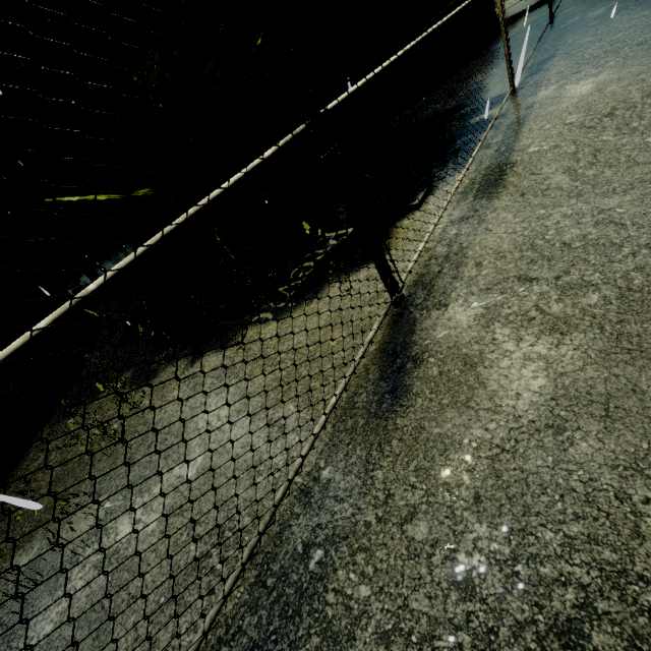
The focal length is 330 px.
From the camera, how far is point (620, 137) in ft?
11.0

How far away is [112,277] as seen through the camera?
1188 millimetres

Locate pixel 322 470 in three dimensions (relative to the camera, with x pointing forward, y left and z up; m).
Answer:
(1.93, 0.02, -0.86)

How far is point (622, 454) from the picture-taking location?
1.37m

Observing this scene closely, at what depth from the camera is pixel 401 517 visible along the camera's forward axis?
1.55 metres

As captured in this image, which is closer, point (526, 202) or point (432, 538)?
point (432, 538)

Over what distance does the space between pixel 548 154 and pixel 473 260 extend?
1965 millimetres

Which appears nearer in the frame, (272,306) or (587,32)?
(272,306)

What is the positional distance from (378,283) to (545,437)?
1944mm

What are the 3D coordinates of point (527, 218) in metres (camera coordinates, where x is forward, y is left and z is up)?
(2.88, -1.78, 0.95)

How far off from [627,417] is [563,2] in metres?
13.7

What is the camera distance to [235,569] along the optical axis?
5.22 feet

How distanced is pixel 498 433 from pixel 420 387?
0.52 meters

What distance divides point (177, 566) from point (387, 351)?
1.88 meters

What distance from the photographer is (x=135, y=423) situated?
3.44 meters

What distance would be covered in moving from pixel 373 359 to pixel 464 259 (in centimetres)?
122

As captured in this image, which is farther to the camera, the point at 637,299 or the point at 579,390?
the point at 637,299

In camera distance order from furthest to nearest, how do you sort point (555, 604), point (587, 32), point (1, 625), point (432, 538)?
point (587, 32)
point (1, 625)
point (432, 538)
point (555, 604)

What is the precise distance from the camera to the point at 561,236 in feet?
8.34

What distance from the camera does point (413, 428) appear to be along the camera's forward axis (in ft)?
6.08

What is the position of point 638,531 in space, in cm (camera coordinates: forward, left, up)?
(120, -115, -76)

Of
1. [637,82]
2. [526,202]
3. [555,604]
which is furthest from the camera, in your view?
[637,82]

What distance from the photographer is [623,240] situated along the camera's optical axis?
7.32 ft
